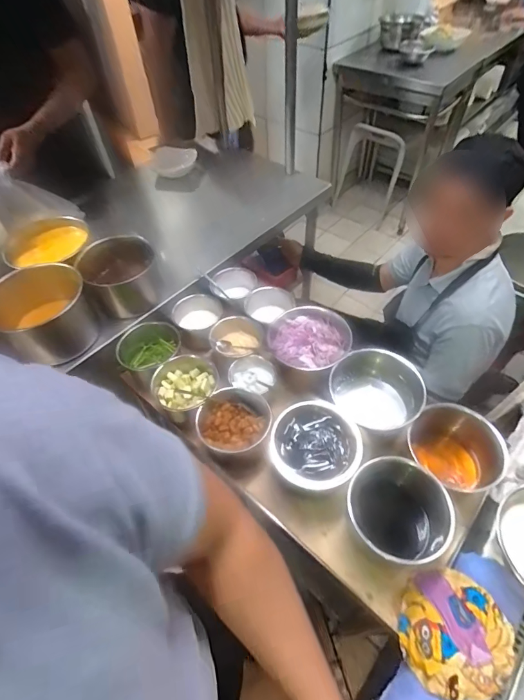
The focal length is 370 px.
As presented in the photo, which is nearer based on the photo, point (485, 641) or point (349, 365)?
point (485, 641)

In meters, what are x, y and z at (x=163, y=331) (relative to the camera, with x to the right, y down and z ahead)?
(-0.233, -0.043, 0.882)

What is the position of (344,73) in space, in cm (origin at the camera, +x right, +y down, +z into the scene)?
(51.7, -173.8, 235.8)

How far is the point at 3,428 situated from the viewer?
0.497 ft

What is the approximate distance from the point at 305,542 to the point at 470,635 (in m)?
0.264

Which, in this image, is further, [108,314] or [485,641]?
[108,314]

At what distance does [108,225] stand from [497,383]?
1545mm

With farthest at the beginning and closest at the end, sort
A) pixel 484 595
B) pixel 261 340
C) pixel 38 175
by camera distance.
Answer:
pixel 38 175 > pixel 261 340 > pixel 484 595

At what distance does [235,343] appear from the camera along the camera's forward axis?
0.896 meters

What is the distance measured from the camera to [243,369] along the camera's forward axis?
834 mm

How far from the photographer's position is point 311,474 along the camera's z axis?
651 millimetres

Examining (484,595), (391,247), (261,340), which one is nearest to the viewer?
(484,595)

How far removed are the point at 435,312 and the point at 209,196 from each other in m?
0.769

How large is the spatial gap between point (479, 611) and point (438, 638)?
0.074 meters

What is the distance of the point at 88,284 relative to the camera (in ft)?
2.626

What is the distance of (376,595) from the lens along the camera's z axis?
60.4cm

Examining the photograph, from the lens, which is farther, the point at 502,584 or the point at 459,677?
the point at 502,584

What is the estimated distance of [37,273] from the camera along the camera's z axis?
2.629 feet

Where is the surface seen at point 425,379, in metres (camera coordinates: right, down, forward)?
(0.441, 0.079, 1.007)

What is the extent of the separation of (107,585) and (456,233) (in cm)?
103.7

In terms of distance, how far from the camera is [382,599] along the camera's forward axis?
1.969 feet

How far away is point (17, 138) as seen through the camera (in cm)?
97.7

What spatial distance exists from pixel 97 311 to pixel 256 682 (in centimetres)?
111.6
